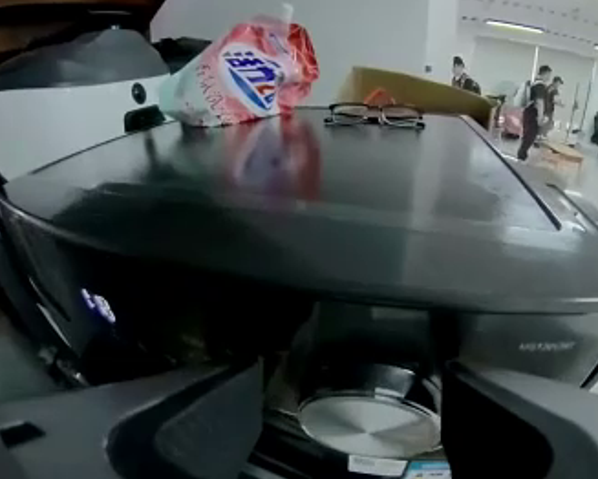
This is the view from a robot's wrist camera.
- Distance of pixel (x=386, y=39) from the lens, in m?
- 1.185 m.
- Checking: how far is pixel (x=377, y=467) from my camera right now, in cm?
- 15.5 cm.
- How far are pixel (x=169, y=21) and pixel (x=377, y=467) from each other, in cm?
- 224.2 cm.
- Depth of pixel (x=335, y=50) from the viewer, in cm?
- 130.5 cm.
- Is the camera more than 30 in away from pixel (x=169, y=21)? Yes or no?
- Yes.
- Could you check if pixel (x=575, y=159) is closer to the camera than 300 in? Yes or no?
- Yes.
